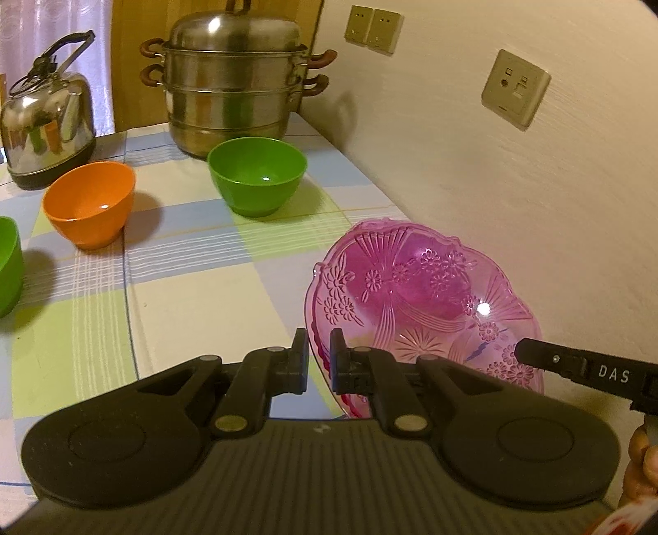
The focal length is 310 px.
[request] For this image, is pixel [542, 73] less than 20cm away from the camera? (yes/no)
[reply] No.
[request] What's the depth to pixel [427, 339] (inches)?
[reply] ~8.7in.
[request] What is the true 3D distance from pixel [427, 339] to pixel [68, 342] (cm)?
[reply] ~37.0cm.
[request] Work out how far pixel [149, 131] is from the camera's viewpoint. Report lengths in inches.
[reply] ~23.5in.
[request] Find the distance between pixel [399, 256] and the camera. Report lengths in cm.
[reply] ~22.4cm.
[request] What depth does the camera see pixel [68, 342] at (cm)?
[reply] ~25.1cm.
